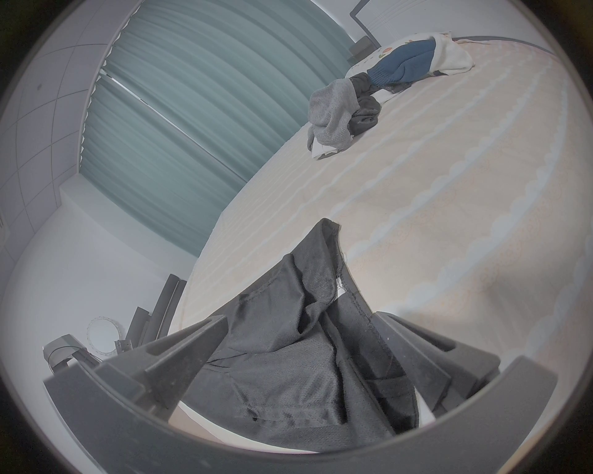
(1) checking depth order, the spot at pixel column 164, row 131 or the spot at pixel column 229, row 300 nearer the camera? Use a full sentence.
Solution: Between the spot at pixel column 164, row 131 and the spot at pixel column 229, row 300, the one closer to the camera is the spot at pixel column 229, row 300.
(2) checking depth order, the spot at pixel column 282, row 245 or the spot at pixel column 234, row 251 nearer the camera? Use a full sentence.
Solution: Between the spot at pixel column 282, row 245 and the spot at pixel column 234, row 251, the one closer to the camera is the spot at pixel column 282, row 245.
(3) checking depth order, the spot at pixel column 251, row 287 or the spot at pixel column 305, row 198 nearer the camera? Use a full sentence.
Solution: Between the spot at pixel column 251, row 287 and the spot at pixel column 305, row 198, the one closer to the camera is the spot at pixel column 251, row 287.
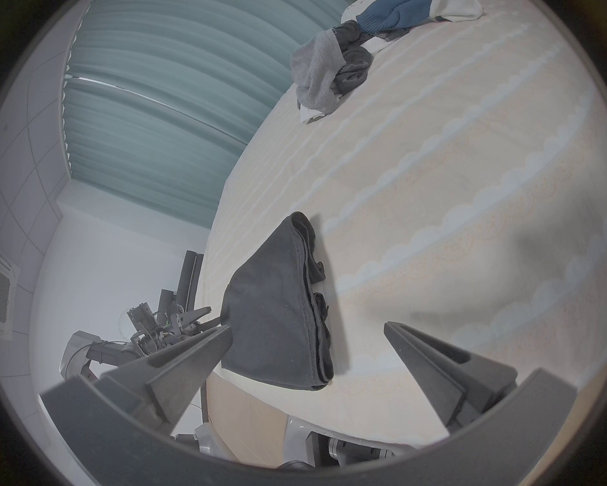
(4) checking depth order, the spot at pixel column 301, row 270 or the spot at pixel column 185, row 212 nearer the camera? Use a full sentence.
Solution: Between the spot at pixel column 301, row 270 and the spot at pixel column 185, row 212, the one closer to the camera is the spot at pixel column 301, row 270.
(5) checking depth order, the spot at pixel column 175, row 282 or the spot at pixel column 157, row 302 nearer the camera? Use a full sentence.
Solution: Between the spot at pixel column 175, row 282 and the spot at pixel column 157, row 302, the one closer to the camera is the spot at pixel column 157, row 302.
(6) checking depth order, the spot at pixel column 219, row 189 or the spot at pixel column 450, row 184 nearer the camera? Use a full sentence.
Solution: Between the spot at pixel column 219, row 189 and the spot at pixel column 450, row 184, the one closer to the camera is the spot at pixel column 450, row 184.
